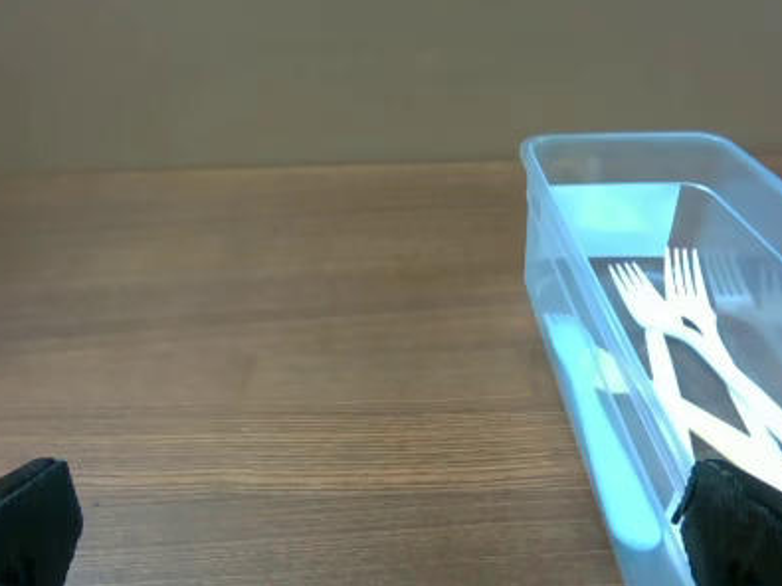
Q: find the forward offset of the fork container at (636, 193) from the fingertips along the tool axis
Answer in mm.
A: 329
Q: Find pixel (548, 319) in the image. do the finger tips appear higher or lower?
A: Lower
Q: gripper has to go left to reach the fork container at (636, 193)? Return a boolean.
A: False
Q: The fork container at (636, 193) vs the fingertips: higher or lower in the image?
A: Higher
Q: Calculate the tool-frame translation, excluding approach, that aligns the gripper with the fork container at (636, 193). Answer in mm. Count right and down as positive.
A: (164, 72)
